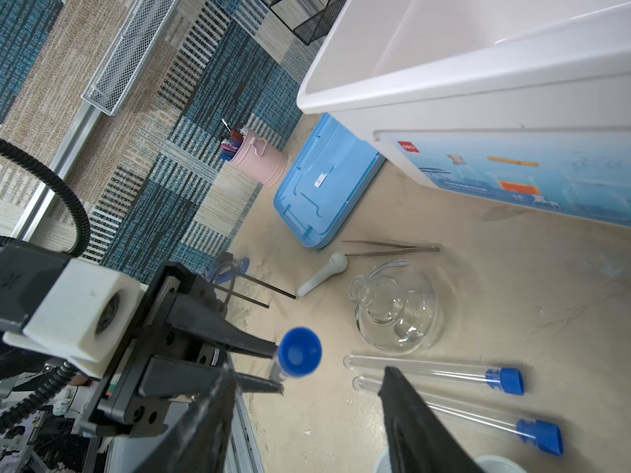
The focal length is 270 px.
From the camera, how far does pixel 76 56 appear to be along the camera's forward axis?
0.533 meters

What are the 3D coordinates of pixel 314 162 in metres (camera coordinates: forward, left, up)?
(0.539, 0.002, 0.141)

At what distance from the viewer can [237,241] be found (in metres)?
0.700

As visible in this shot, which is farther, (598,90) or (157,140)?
(157,140)

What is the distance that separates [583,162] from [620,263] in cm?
9.4

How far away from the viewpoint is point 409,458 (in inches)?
3.01

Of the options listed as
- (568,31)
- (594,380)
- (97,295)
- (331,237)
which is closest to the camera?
(568,31)

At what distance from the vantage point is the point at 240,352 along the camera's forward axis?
0.584 feet

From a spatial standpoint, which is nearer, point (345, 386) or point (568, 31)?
point (568, 31)

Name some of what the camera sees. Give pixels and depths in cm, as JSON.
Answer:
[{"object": "pestle", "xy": [321, 274], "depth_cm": 37.1}]

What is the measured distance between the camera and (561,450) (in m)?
0.164

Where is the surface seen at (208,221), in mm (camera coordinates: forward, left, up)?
(759, 307, 40)

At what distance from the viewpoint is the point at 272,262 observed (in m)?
0.516

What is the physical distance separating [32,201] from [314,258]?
63.1cm

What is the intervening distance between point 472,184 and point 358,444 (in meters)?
0.247

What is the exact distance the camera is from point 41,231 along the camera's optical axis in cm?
59.2

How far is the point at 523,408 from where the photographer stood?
187 millimetres

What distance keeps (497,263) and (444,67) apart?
177 millimetres
